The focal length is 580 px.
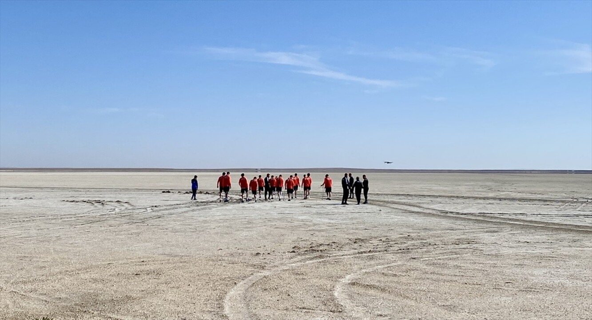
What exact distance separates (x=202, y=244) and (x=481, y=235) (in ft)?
25.7

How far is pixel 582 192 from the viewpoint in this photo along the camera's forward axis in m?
41.6

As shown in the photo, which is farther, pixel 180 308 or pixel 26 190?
pixel 26 190

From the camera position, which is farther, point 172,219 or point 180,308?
point 172,219

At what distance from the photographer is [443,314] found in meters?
8.09

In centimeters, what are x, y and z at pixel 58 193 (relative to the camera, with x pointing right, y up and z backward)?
(-1592, -222, -3925)

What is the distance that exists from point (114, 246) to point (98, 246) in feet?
1.25

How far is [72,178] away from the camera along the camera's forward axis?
7925 cm

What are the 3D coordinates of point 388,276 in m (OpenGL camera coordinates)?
(1.67, -2.11, -10.58)

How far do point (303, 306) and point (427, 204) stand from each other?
21357mm

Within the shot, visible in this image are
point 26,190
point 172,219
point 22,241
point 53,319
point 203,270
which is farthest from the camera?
point 26,190

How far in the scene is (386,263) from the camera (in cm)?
1188

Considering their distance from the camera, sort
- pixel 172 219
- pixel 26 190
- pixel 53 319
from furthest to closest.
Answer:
pixel 26 190 → pixel 172 219 → pixel 53 319

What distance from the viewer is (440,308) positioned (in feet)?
27.7

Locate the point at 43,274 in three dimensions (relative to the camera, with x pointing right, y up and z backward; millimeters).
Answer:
(-4514, -2051, -10445)

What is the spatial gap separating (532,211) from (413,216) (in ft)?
19.6

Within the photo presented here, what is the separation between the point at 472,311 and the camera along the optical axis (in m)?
8.27

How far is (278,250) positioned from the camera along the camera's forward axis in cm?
1355

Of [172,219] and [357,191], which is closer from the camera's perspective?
[172,219]

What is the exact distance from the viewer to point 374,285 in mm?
9867

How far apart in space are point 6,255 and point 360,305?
8183mm

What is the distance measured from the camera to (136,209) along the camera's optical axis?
2541cm

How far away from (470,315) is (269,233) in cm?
930
